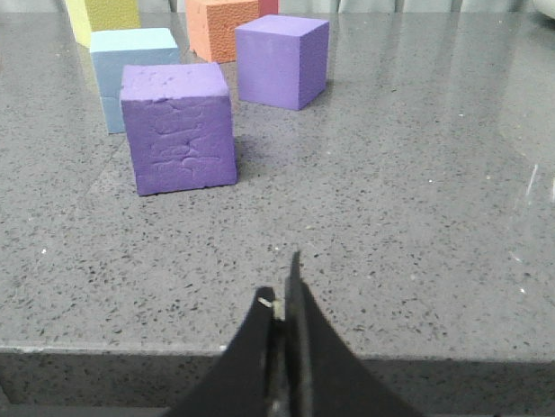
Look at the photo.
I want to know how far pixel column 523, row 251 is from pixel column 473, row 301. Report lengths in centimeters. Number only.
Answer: 4.9
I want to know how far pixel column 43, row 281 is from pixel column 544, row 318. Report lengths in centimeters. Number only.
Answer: 21.9
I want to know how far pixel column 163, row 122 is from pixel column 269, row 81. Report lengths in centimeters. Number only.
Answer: 14.9
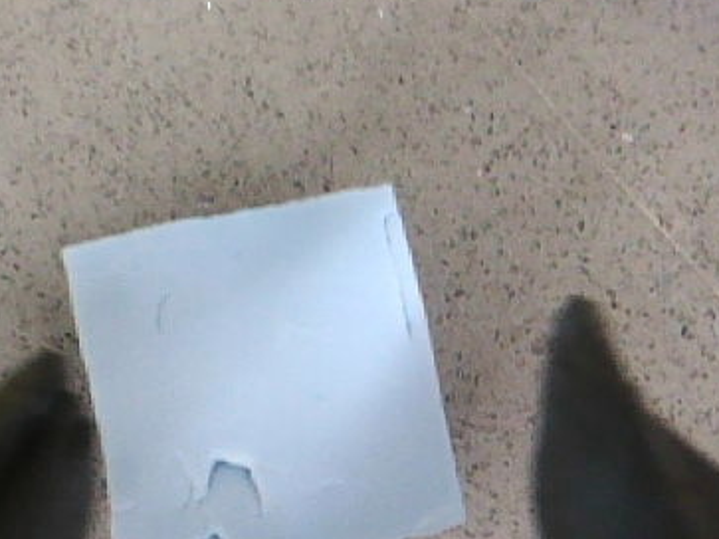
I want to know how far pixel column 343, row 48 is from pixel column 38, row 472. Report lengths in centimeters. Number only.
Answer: 23.3
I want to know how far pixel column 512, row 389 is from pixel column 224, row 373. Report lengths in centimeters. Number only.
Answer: 14.6
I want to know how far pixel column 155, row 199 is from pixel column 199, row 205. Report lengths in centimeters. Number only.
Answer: 1.3
